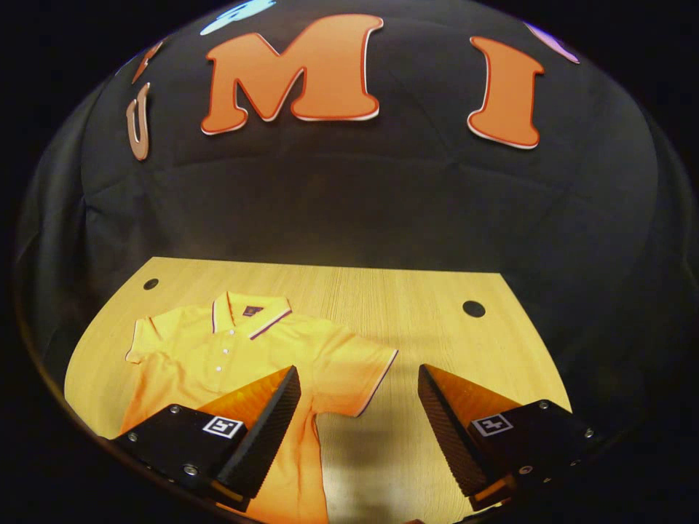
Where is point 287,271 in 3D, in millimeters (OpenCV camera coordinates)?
(-152, 27, 563)

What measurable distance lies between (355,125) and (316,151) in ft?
0.299

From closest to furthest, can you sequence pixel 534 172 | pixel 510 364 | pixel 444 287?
pixel 510 364, pixel 534 172, pixel 444 287

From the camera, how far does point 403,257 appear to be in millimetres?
536

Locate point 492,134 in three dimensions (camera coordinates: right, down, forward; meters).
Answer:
(0.254, -0.264, 0.300)

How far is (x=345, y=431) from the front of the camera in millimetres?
224

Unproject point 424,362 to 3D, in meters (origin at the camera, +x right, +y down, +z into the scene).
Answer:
(0.117, 0.177, 0.322)

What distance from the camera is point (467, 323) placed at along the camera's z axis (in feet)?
1.270

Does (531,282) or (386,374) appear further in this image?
(531,282)

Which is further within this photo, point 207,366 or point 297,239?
point 297,239

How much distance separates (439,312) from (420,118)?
408mm

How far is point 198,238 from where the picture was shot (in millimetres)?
563

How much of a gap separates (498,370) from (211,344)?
1.604 feet

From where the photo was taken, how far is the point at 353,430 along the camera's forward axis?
8.85 inches

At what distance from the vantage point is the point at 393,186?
16.38 inches

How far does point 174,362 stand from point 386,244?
510 millimetres

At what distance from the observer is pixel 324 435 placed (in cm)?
21.7

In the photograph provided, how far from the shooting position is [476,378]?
10.91 inches

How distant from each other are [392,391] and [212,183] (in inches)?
22.94

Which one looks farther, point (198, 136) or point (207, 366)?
point (198, 136)

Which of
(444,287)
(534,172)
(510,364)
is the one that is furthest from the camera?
(444,287)

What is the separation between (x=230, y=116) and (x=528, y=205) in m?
0.647

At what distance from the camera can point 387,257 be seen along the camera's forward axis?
0.542 m
